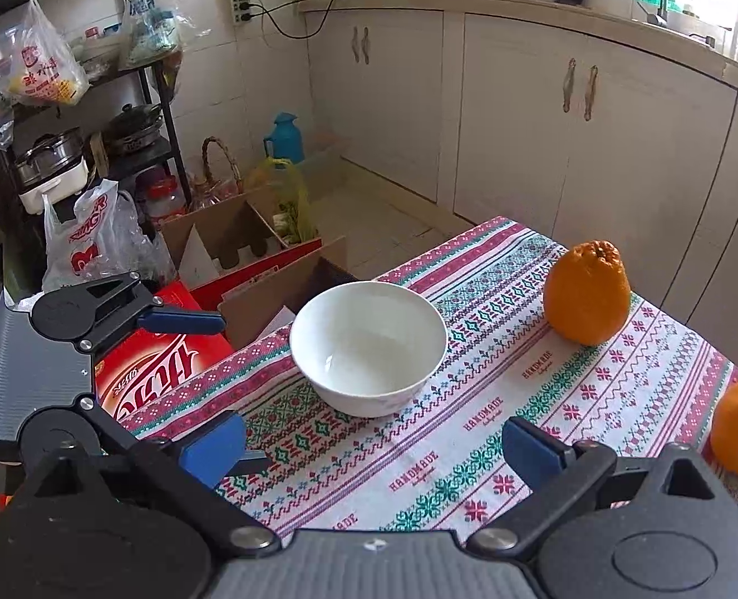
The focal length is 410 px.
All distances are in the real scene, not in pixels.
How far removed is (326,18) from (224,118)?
584mm

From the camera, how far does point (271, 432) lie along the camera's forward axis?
0.292m

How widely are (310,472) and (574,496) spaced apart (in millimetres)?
229

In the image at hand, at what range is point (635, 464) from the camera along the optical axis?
0.077m

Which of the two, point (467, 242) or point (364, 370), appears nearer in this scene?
point (364, 370)

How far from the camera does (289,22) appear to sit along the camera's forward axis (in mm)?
1426

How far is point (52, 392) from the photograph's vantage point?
0.511 ft

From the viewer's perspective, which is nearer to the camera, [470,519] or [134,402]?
[470,519]

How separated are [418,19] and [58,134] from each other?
1166 millimetres

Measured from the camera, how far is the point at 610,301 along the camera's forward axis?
11.62 inches

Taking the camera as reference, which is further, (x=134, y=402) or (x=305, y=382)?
(x=134, y=402)

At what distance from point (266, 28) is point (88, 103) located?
762mm

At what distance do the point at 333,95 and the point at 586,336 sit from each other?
1609 mm

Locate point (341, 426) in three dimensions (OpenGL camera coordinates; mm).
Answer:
(-20, -92, -291)

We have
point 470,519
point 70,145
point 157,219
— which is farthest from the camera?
point 157,219

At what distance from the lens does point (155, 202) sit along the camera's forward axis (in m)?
1.271

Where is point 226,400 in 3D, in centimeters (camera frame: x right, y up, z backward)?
(-11.4, -8.0, -31.1)

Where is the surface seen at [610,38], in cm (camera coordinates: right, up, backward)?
(51.7, 57.7, -65.5)

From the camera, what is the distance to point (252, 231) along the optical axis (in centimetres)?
108.3

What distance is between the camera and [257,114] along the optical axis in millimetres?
1599

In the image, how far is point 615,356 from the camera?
12.95 inches

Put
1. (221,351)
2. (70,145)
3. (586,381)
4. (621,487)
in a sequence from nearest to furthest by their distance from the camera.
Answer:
(621,487) → (586,381) → (221,351) → (70,145)

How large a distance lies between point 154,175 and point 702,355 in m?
1.623
